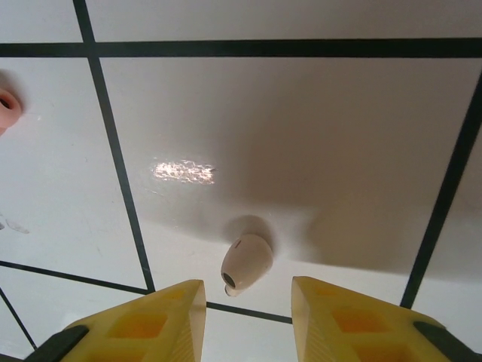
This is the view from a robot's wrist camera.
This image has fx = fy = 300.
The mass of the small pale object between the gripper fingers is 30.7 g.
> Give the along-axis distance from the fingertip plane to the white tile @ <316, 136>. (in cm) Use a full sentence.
In the gripper's forward direction, the gap from the tips to the white tile @ <316, 136> measures 0.9 cm.
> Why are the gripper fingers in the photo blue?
The gripper fingers are not blue; they are yellow.
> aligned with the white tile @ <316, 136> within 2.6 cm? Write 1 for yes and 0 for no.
0
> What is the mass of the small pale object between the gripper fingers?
30.7 g
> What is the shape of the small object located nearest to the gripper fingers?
It is a rounded, somewhat oval shape.
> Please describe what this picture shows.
Two yellow gripper fingers are positioned near a small, pale, rounded object on a glossy white surface divided by dark lines, with part of a pinkish object visible at the left edge.
